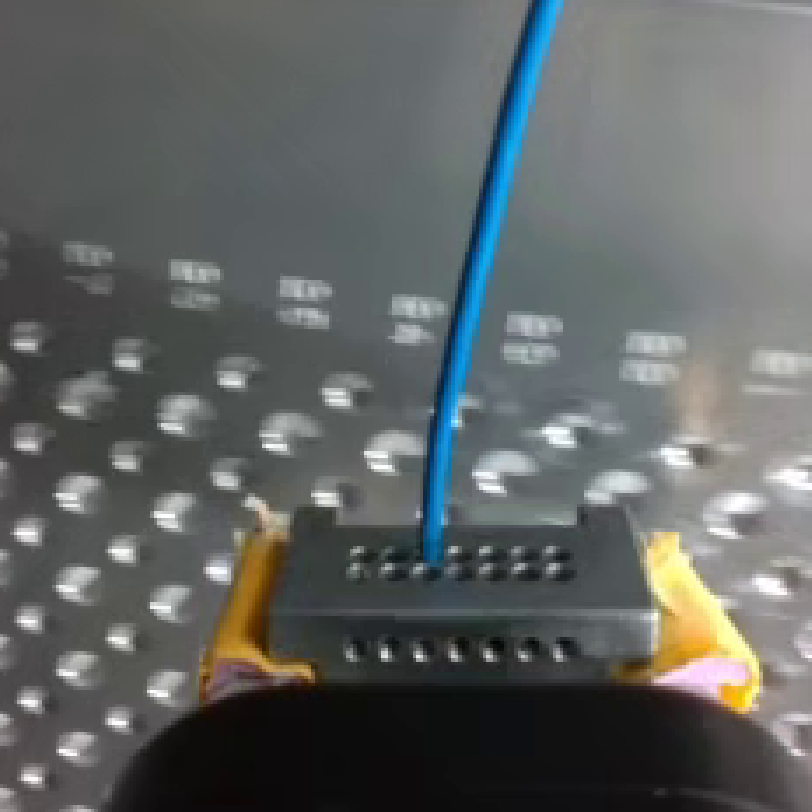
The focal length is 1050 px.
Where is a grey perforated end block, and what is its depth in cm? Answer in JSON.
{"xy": [533, 607], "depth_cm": 10.9}
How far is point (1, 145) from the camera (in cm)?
18.2
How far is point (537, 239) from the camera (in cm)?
16.9
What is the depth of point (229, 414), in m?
0.191
